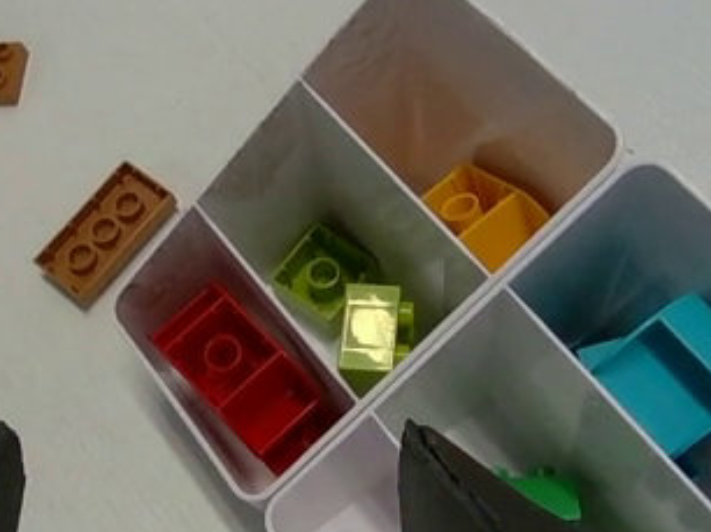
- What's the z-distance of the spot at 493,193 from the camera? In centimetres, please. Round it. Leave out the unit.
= 33
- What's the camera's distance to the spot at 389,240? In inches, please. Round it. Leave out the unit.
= 13
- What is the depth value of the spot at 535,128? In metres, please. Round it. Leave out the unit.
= 0.29
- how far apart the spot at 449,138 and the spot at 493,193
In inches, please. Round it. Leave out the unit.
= 1
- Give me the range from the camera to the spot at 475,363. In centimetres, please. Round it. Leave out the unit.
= 30
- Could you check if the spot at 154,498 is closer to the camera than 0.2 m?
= No.
